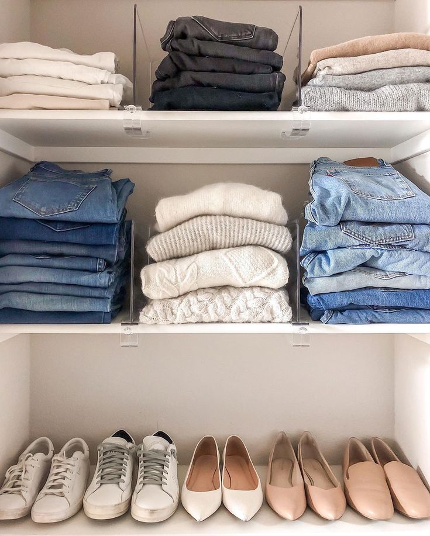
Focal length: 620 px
Length of the textured knit sweater located at (221, 306) (longest side)? I need it in metres.
Answer:
0.28 metres
Before I do anything, I need to know how wide the white pointed toe flat located at (203, 481) is. I need it in metres.
Answer:
0.08 metres
How wide does the nude ballet flat located at (285, 481) measure? I need it in metres.
Answer:
0.08 metres
Measure the width of the stack of white folded clothing located at (219, 258) from the image. I need it in metres.
Answer:
0.29 metres
How far away from the viewer does the textured knit sweater located at (221, 306) sit? I need it in metres.
Answer:
1.18 metres
